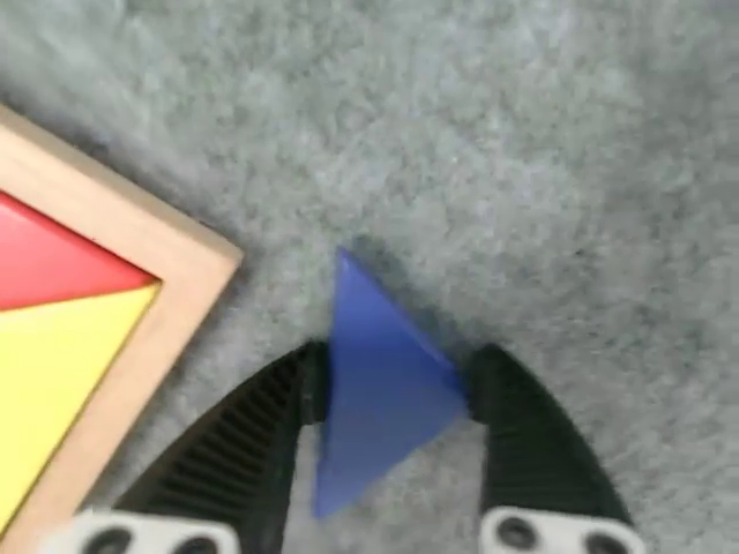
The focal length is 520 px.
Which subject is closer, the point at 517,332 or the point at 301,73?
the point at 301,73

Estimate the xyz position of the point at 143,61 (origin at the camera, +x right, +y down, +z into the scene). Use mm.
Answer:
(-41, -38, 91)

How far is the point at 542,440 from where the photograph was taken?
0.302 ft

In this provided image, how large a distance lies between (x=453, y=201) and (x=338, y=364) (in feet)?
0.136

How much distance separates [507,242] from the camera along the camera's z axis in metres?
0.111

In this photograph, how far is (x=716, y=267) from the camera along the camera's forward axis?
11.8 cm

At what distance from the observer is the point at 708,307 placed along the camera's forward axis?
0.122 meters

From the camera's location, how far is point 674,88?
102 mm

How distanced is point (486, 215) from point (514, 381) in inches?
1.36

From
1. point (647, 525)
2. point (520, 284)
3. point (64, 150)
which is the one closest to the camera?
point (64, 150)

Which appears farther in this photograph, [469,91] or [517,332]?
[517,332]

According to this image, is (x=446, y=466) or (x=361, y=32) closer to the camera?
(x=361, y=32)

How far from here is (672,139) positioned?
0.106 m

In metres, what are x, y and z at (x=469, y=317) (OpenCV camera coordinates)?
(0.020, 0.009, 0.117)

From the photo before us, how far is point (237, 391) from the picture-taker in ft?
0.338

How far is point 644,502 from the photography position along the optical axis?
14.4 cm

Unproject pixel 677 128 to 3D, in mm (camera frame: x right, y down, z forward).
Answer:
(59, -30, 105)

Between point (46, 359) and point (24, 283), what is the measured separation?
1.6cm

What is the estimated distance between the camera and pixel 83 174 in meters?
0.087

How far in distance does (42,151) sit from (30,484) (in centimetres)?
7.3

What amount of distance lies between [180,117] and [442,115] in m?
0.048

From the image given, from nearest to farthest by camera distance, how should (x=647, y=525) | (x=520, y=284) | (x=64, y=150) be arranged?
(x=64, y=150) < (x=520, y=284) < (x=647, y=525)

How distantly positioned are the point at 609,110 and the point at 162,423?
117 millimetres
